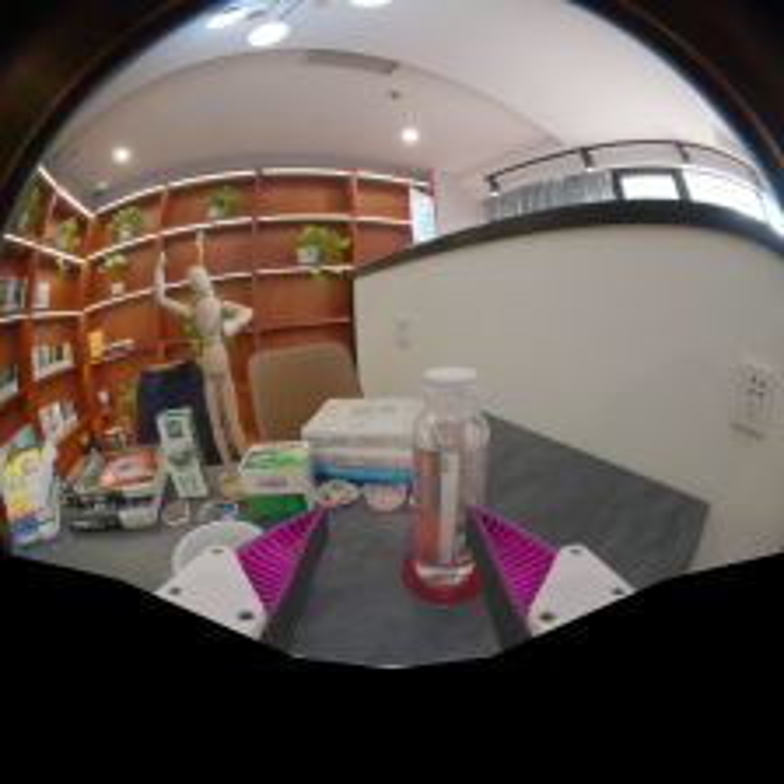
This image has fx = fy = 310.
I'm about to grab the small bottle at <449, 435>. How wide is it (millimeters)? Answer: 51mm
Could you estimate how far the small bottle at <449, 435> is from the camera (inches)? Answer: 7.9in
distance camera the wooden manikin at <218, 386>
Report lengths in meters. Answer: 0.362m
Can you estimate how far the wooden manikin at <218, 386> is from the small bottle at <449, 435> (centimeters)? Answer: 31.8cm
